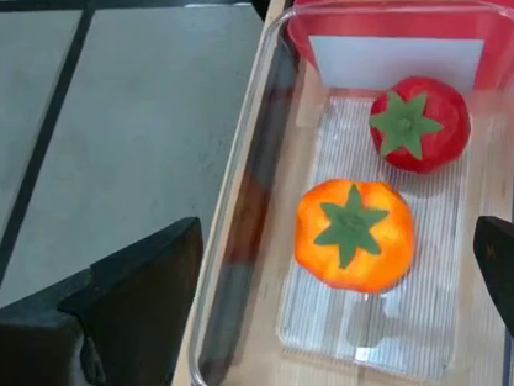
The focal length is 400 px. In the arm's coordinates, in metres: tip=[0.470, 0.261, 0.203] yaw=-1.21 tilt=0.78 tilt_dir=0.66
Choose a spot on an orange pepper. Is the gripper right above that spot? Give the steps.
Orange pepper: pixel (354, 221)
Spot straight below the gripper: (390, 288)
Error right in the picture ≈ -0.017 m
Error up in the picture ≈ 0.038 m
Picture right, in the arm's axes = (cos(yaw), sin(yaw)) = (cos(-1.21), sin(-1.21)) = (0.353, -0.936)
Picture up, in the arm's axes = (-sin(yaw), cos(yaw)) = (0.936, 0.353)
Move = error right · picture right + error up · picture up = -0.017 · (0.353, -0.936) + 0.038 · (0.936, 0.353) = (0.030, 0.029) m
Target = tip + move = (0.470, 0.261) + (0.030, 0.029) = (0.500, 0.290) m
Length of the move = √(0.030² + 0.029²) = 0.042 m
Lined up (within 0.02 m)? 0.042 ≥ 0.02, so no
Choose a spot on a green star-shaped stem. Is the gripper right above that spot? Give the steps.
Green star-shaped stem: pixel (401, 122)
Spot straight below the gripper: (390, 288)
Error right in the picture ≈ 0.018 m
Error up in the picture ≈ 0.099 m
Picture right, in the arm's axes = (cos(yaw), sin(yaw)) = (cos(-1.21), sin(-1.21)) = (0.353, -0.936)
Picture up, in the arm's axes = (-sin(yaw), cos(yaw)) = (0.936, 0.353)
Move = error right · picture right + error up · picture up = 0.018 · (0.353, -0.936) + 0.099 · (0.936, 0.353) = (0.099, 0.018) m
Target = tip + move = (0.470, 0.261) + (0.099, 0.018) = (0.569, 0.279) m
Length of the move = √(0.099² + 0.018²) = 0.101 m
Lined up (within 0.02 m)? 0.101 ≥ 0.02, so no
